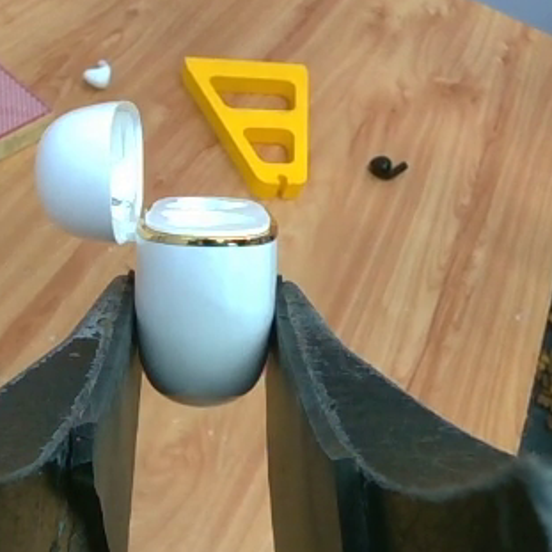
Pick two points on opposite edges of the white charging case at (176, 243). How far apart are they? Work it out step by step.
Real size ~ 4.9 cm
Edge pixels: (91, 105), (258, 376)
Size in the image = sqrt((258 - 91)**2 + (376 - 105)**2) = 318 px
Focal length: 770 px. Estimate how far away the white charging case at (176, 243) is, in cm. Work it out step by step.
Distance = focal length * real size / size in the image = 770 * 4.9 / 318 = 11.9 cm
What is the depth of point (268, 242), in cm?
11.7
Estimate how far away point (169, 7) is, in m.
0.628
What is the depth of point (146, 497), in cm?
36.4
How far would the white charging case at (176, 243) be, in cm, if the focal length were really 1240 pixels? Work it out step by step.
Distance = focal length * real size / size in the image = 1240 * 4.9 / 318 = 19.1 cm
